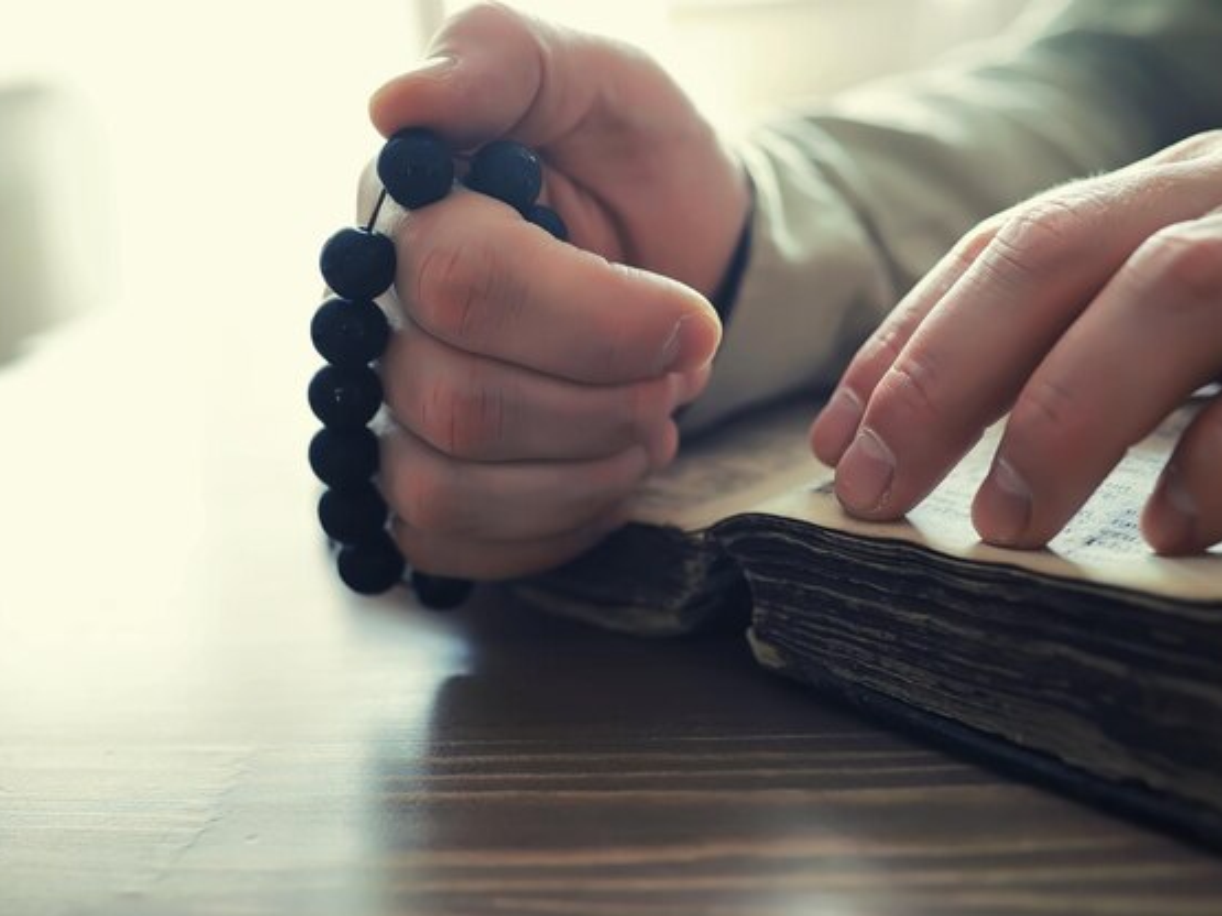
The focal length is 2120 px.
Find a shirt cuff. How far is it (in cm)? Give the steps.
Position in the image: (791, 287)
Edges: (760, 404), (820, 170)
Apparent size = sqrt((820 - 760)^2 + (404 - 170)^2) = 242 px
Actual size ≈ 5.6 cm
Distance = focal length * actual size / apparent size = 2120 * 5.6 / 242 = 49.1 cm
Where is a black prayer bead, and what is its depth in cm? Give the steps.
Position in the image: (415, 168)
Edges: (401, 131), (428, 203)
Apparent size = sqrt((428 - 401)^2 + (203 - 131)^2) = 77 px
Actual size ≈ 1.5 cm
Distance = focal length * actual size / apparent size = 2120 * 1.5 / 77 = 41.3 cm
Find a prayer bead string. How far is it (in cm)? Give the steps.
Position in the image: (371, 335)
Edges: (340, 578), (432, 133)
Apparent size = sqrt((432 - 340)^2 + (578 - 133)^2) = 454 px
Actual size ≈ 9.0 cm
Distance = focal length * actual size / apparent size = 2120 * 9.0 / 454 = 42.0 cm
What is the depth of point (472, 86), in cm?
40.8
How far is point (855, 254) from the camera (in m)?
0.496
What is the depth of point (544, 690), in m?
0.401
